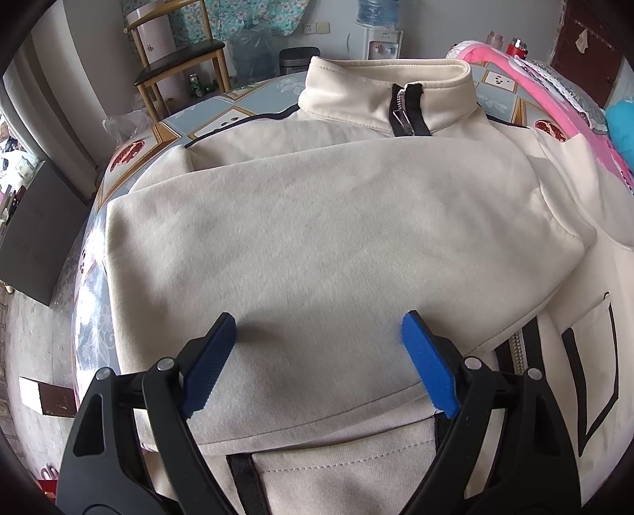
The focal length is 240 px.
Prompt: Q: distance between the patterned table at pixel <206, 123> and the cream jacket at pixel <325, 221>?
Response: 0.205 metres

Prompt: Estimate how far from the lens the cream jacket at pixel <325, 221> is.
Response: 0.143 metres

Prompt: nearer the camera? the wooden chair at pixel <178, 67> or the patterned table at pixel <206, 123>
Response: The patterned table

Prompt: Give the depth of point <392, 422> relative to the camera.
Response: 0.087 metres

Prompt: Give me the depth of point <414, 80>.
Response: 0.198 metres

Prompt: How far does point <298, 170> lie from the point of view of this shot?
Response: 0.163 metres

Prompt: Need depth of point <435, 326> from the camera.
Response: 0.112 metres

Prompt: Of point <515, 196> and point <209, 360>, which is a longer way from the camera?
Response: Point <515, 196>

